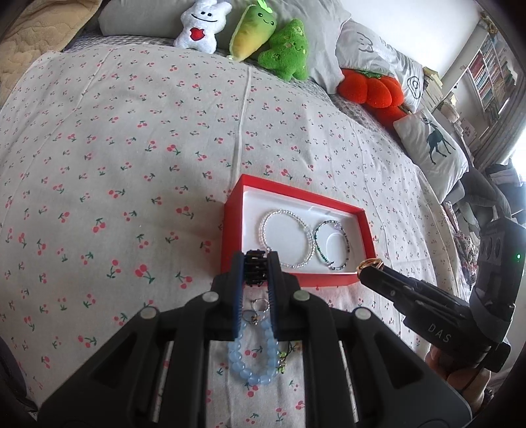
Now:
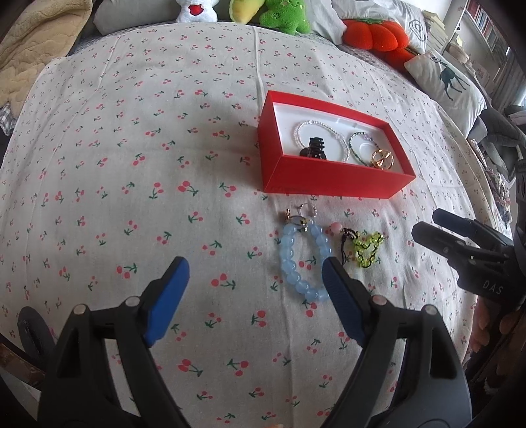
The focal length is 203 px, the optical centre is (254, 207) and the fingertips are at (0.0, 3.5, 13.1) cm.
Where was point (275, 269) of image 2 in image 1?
[222, 356]
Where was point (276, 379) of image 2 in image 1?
out of view
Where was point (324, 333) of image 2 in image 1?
[262, 409]
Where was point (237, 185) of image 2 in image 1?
[194, 275]
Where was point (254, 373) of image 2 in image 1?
out of view
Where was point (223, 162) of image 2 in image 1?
[183, 247]
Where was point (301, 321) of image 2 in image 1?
[242, 400]
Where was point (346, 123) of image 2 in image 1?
[319, 211]
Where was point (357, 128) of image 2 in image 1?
[329, 216]
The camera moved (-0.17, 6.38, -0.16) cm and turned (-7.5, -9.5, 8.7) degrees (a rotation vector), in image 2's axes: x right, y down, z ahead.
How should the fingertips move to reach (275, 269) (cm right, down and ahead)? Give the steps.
Match in image 1: (222, 356)
Lens distortion: too large to triangulate
Estimated depth ≈ 16.0 cm
Right of the camera ≈ 1.8 cm
Down from the camera ≈ 5.1 cm
From the fingertips = (right, down, depth) - fingertips = (1.8, 5.1, 16.0) - (0.0, 3.5, 13.1) = (1.8, 1.6, 2.9) cm
Is that point where the fingertips would close? no
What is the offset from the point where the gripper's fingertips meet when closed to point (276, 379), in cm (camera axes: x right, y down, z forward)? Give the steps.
Match in image 1: out of view, so can't triangulate
Estimated depth ≈ 11.2 cm
Right of the camera ≈ 1.7 cm
Down from the camera ≈ 13.1 cm
From the fingertips = (right, down, depth) - fingertips = (1.7, 13.1, 11.2) - (0.0, 3.5, 13.1) = (1.7, 9.6, -1.9) cm
Is that point where the fingertips would close? no
